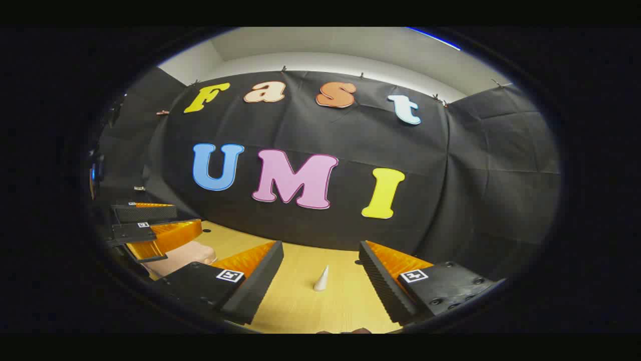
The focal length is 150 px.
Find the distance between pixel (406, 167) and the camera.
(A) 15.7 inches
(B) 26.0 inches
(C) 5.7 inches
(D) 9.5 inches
B

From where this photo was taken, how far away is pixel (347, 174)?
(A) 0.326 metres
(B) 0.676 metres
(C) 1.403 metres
B

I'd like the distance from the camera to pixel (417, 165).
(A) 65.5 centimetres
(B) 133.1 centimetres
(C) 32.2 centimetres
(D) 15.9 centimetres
A

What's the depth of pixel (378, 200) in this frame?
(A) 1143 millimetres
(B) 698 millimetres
B

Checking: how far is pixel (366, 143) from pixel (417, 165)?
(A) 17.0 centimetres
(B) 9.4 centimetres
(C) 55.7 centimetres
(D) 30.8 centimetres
D

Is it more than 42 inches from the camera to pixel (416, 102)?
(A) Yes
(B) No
B

